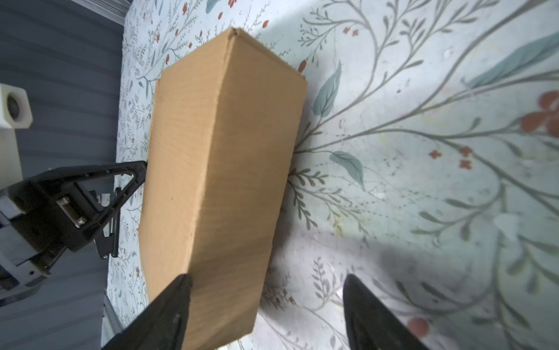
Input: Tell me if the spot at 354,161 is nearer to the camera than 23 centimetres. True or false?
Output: True
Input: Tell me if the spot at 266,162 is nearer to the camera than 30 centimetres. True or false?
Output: True
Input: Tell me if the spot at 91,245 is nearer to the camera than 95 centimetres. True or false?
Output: True
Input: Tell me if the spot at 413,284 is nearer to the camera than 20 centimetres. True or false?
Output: True
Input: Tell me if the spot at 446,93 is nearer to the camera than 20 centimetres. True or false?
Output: True
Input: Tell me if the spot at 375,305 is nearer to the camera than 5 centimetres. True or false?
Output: False
